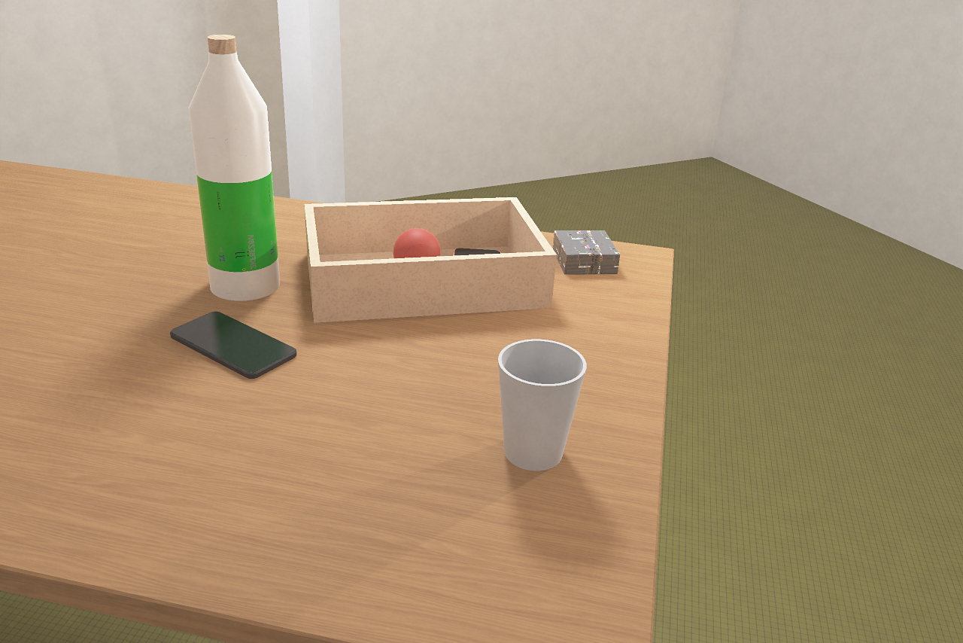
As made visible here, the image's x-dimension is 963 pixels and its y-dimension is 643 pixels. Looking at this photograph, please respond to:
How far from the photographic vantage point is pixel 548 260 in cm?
104.6

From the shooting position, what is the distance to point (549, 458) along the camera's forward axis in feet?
2.580

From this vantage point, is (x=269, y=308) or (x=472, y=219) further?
(x=472, y=219)

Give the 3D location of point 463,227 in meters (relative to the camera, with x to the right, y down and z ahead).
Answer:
(-0.025, -0.135, 1.207)

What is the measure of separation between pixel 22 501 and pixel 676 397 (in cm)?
198.5

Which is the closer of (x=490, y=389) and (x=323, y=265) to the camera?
(x=490, y=389)

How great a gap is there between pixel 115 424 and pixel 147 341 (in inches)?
6.30

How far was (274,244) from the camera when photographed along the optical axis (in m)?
1.061

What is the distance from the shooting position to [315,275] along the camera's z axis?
988 mm

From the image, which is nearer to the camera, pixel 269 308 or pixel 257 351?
pixel 257 351

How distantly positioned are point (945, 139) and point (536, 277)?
9.716 feet

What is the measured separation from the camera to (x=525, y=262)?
3.413 ft

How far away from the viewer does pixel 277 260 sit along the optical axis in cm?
107.8

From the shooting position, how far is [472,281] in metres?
1.037

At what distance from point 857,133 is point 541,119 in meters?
1.392

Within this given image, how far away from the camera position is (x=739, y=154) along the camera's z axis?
4.333 m

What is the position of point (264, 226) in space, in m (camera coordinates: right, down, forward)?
(-0.266, -0.116, 1.029)
